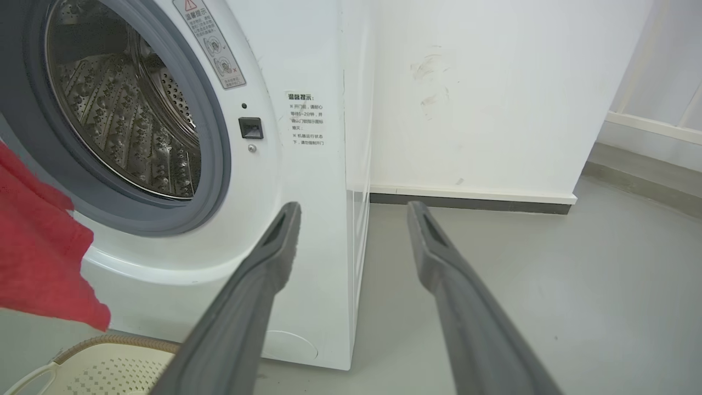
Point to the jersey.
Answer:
[38, 247]

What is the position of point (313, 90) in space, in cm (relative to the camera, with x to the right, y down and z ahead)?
(-3.1, -8.8, 23.1)

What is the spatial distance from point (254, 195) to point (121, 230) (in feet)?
0.810

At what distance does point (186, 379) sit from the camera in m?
0.052

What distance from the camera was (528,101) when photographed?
2.512 feet

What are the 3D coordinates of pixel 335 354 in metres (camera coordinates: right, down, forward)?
(-0.024, 0.282, 0.472)

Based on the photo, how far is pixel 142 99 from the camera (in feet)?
2.091

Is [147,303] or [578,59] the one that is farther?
[578,59]

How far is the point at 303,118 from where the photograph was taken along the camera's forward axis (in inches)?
9.63

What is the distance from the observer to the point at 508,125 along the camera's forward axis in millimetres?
809

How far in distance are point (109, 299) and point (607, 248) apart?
124.9cm

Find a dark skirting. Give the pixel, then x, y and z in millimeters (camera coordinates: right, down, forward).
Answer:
[471,203], at (437, 35, 961)

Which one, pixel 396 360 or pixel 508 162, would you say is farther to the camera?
pixel 508 162

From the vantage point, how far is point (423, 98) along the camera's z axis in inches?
31.70

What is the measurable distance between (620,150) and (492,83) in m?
0.985

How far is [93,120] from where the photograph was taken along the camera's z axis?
52.6 cm

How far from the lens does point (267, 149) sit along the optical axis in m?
0.288

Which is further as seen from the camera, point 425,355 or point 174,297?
point 425,355

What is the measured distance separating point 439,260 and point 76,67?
690mm
